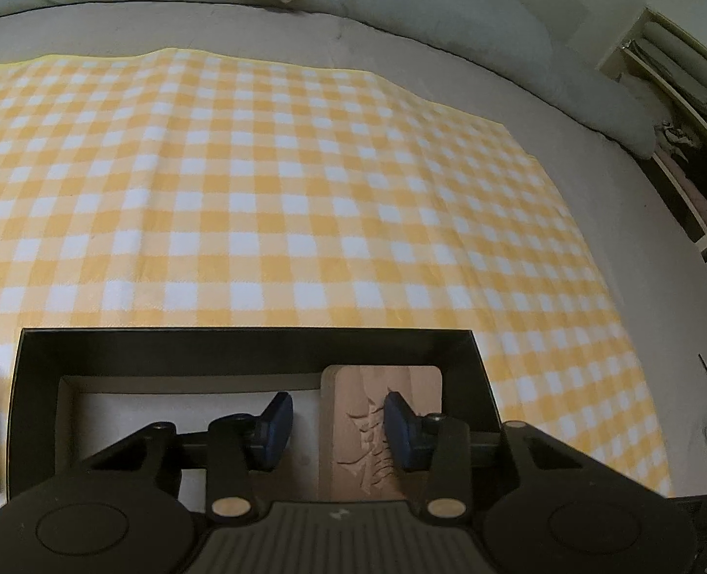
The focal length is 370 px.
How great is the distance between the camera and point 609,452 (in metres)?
0.248

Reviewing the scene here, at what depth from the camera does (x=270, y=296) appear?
21.3cm

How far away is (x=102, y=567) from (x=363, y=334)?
12.4 centimetres

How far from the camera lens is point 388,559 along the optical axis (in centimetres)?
4.5

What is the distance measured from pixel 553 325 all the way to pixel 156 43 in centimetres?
56.9

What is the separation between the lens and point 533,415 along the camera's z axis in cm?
23.6

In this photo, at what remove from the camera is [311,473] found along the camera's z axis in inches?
6.37

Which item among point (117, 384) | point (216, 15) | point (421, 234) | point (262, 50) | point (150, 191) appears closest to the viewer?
point (117, 384)

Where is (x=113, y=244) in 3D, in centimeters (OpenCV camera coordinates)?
(-15.1, -3.0, 19.3)

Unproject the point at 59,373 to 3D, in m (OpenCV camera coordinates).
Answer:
(-0.125, 0.034, 0.114)

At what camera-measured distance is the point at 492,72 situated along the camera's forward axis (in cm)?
75.7

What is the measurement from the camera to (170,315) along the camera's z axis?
0.184 metres

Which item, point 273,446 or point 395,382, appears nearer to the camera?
point 273,446

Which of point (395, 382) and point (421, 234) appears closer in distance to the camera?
point (395, 382)

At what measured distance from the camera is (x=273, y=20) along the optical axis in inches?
19.33

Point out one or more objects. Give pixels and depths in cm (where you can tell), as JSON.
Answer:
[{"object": "black open box", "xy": [247, 345], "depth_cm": 13.5}, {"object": "character", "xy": [378, 428]}, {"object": "yellow checked cloth", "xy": [261, 195], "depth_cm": 25.6}]

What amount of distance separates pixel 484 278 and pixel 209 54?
1.279 ft

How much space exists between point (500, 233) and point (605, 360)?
0.175m
